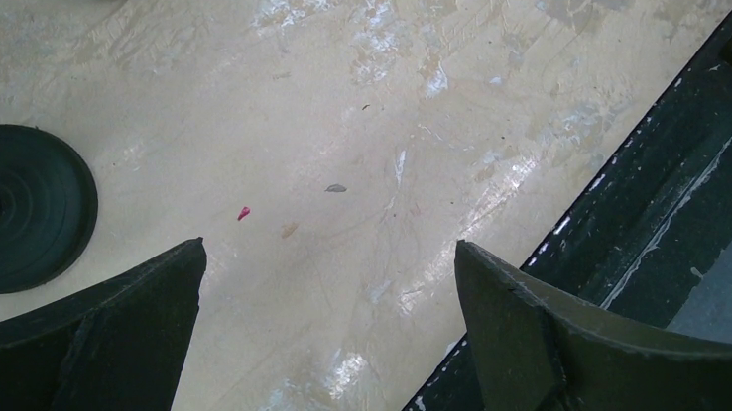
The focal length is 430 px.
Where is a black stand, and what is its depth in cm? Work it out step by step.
Location: (11, 194)
Endpoints: (11, 126), (11, 291)
Size in the image = 291 - 126 = 165 px
Real size: about 10.6 cm
Distance = focal length * real size / size in the image = 430 * 10.6 / 165 = 27.6 cm
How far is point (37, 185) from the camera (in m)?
0.270
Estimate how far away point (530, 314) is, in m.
0.088
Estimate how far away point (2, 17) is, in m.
0.292
